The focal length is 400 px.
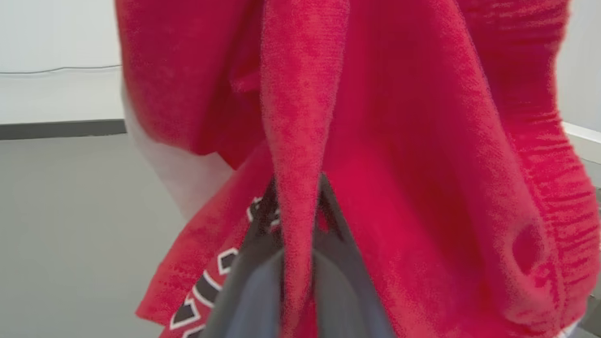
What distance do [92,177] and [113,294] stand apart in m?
0.375

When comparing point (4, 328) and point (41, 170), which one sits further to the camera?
point (41, 170)

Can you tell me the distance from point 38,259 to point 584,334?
0.948m

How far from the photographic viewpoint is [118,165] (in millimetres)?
978

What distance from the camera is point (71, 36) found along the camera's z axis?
3.138 feet

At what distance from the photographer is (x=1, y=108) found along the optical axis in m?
1.035

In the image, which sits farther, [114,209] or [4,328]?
[114,209]

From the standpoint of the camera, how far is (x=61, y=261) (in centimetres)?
71.8

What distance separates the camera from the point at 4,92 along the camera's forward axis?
101.0 centimetres

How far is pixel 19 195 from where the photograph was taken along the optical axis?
33.77 inches

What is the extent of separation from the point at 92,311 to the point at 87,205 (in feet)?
0.941

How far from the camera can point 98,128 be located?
111.0 centimetres

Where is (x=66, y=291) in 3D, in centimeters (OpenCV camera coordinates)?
(-40.0, 20.9, 66.5)

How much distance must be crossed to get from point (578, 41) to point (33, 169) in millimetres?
1268

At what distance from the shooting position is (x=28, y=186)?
0.889 meters

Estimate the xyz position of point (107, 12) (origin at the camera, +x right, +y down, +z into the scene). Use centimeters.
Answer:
(-47.5, -38.5, 93.5)
